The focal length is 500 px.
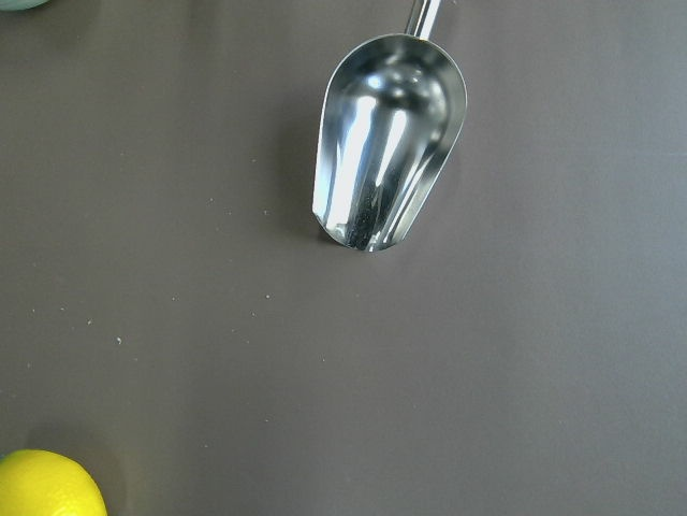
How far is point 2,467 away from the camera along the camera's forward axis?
311 mm

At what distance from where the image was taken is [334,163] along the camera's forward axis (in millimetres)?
352

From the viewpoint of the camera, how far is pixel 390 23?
39.7 cm

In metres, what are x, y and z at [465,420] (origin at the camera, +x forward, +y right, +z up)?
(0.338, 0.082, -0.112)

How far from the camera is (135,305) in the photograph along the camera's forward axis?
0.367m

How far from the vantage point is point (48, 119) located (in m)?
0.399

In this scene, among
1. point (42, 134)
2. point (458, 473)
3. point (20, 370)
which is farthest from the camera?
point (42, 134)

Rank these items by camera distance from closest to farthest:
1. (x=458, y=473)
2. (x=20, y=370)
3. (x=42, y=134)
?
(x=458, y=473), (x=20, y=370), (x=42, y=134)

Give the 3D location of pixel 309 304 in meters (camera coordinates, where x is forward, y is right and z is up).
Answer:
(0.359, -0.025, -0.035)

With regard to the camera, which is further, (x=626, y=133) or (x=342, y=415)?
(x=626, y=133)

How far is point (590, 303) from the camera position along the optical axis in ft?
1.137

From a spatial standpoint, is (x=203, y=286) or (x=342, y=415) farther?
(x=203, y=286)

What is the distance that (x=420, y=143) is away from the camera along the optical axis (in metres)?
0.352

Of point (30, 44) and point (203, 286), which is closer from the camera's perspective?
point (203, 286)

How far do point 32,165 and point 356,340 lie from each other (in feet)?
0.955

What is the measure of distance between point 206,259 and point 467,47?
259 mm

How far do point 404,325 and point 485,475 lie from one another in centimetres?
11.2

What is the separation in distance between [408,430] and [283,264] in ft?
0.477

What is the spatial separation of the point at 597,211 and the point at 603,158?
0.041 meters

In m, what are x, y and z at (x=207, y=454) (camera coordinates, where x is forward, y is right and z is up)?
(0.344, -0.095, -0.137)

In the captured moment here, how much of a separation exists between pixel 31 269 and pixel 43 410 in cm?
10.5

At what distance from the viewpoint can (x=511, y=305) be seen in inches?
13.77

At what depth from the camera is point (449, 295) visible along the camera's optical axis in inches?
13.92
